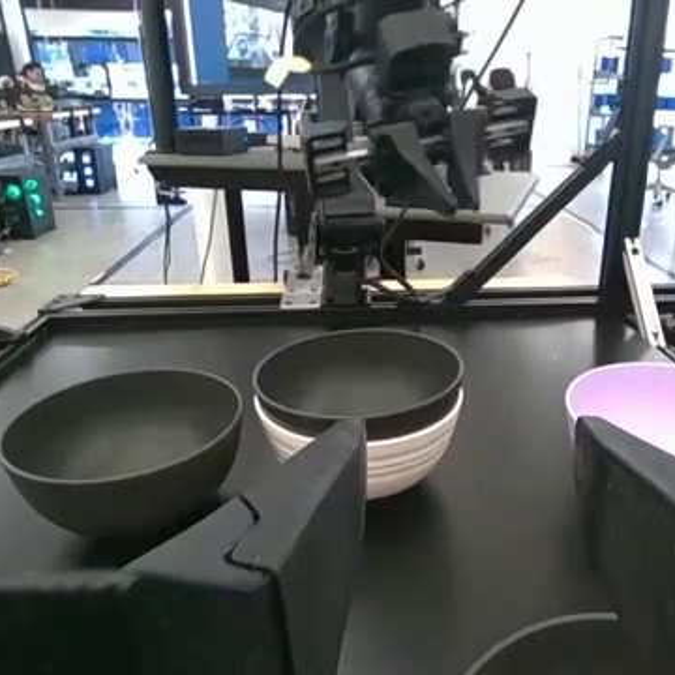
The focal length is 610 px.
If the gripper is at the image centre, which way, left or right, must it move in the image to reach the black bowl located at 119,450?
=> Left.
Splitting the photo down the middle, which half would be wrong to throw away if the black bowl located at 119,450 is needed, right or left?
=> Left.
